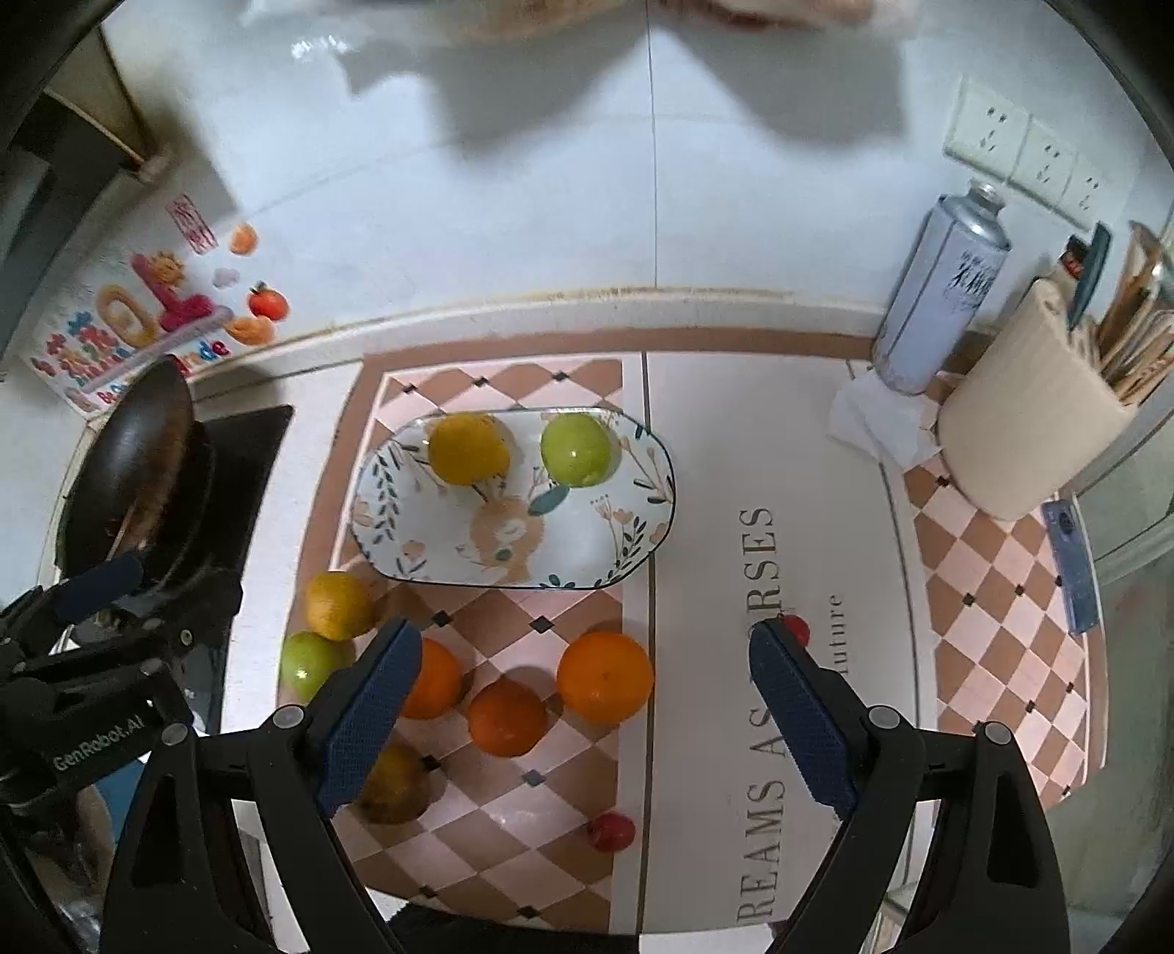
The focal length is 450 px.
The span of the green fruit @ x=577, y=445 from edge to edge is 5.5 centimetres.
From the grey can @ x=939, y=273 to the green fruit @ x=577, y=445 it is 36.1 centimetres.
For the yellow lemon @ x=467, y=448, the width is 6.2 centimetres.
